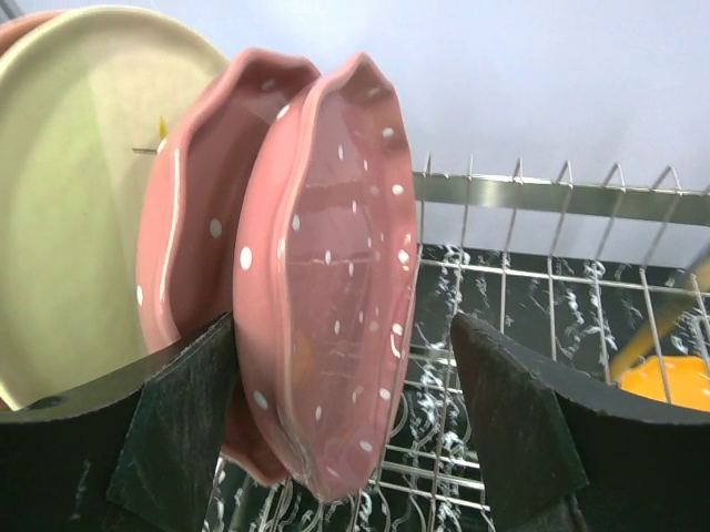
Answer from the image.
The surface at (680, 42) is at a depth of 418 mm.
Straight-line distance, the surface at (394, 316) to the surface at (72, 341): 177 mm.
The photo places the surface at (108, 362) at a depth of 174 mm.
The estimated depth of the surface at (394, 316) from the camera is 280 mm.
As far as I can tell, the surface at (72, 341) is 160 mm from the camera.
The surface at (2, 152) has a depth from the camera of 140 mm.
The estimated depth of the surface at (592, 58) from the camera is 446 mm.
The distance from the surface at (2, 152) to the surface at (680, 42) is 546 mm.
